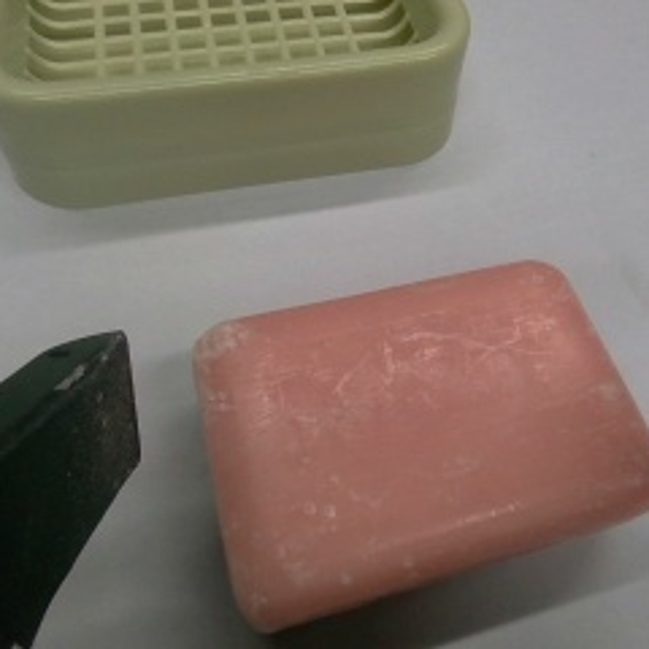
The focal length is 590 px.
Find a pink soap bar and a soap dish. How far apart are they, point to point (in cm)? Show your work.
Pink soap bar: at (431, 444), depth ≈ 9.5 cm
Soap dish: at (152, 98), depth ≈ 13.1 cm
Gap in the image plane ≈ 9.0 cm
Depth gap = 13.1 − 9.5 = 3.6 cm
Distance = √(gap in the image plane² + depth gap²) = √(9.0² + 3.6²) = 9.7 cm
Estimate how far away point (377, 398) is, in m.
0.10
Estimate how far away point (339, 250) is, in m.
0.15
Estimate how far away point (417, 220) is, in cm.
15.6
